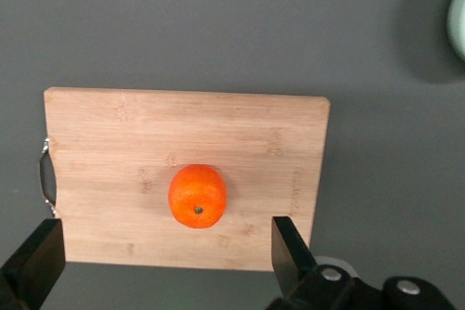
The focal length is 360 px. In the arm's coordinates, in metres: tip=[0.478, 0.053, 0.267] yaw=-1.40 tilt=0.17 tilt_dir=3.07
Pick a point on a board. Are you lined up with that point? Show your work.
Board: at (119, 143)
Spot straight below the gripper: (191, 101)
Offset right in the image ≈ -0.088 m
Offset up in the image ≈ -0.051 m
Image right, in the arm's axes = (cos(yaw), sin(yaw)) = (cos(-1.40), sin(-1.40)) = (0.170, -0.985)
Image up, in the arm's axes = (-sin(yaw), cos(yaw)) = (0.985, 0.170)
Move = offset right × image right + offset up × image up = -0.088 × (0.170, -0.985) + (-0.051) × (0.985, 0.170) = (-0.065, 0.078) m
Target = tip + move = (0.478, 0.053) + (-0.065, 0.078) = (0.413, 0.131) m
Length of the move = √((-0.065)² + 0.078²) = 0.102 m
Lined up (within 0.02 m)? 0.102 ≥ 0.02, so no
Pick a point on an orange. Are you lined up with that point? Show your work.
Orange: at (198, 188)
Spot straight below the gripper: (191, 101)
Offset right in the image ≈ 0.008 m
Offset up in the image ≈ -0.085 m
Image right, in the arm's axes = (cos(yaw), sin(yaw)) = (cos(-1.40), sin(-1.40)) = (0.170, -0.985)
Image up, in the arm's axes = (-sin(yaw), cos(yaw)) = (0.985, 0.170)
Move = offset right × image right + offset up × image up = 0.008 × (0.170, -0.985) + (-0.085) × (0.985, 0.170) = (-0.082, -0.022) m
Target = tip + move = (0.478, 0.053) + (-0.082, -0.022) = (0.396, 0.031) m
Length of the move = √((-0.082)² + (-0.022)²) = 0.085 m
Lined up (within 0.02 m)? 0.085 ≥ 0.02, so no
